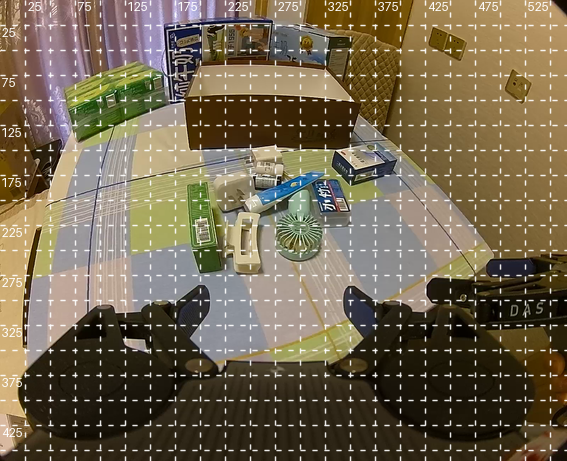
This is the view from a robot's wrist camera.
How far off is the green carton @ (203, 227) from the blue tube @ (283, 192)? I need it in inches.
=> 5.6 inches.
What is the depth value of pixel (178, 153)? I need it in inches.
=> 19.4 inches.
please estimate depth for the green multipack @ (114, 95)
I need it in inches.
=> 19.5 inches.
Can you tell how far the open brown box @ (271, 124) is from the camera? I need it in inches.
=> 19.1 inches.
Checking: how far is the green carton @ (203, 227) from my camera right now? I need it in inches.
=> 12.3 inches.
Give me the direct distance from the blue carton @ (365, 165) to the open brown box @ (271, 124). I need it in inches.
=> 7.6 inches.
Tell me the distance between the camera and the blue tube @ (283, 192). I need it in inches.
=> 15.8 inches.
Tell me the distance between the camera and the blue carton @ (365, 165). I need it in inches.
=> 18.0 inches.
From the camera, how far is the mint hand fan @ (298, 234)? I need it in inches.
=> 13.6 inches.
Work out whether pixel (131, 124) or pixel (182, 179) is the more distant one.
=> Pixel (131, 124).
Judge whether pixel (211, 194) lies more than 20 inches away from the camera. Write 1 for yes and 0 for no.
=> 0
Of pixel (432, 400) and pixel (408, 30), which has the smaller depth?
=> Pixel (432, 400).
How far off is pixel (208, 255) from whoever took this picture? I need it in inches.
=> 12.1 inches.
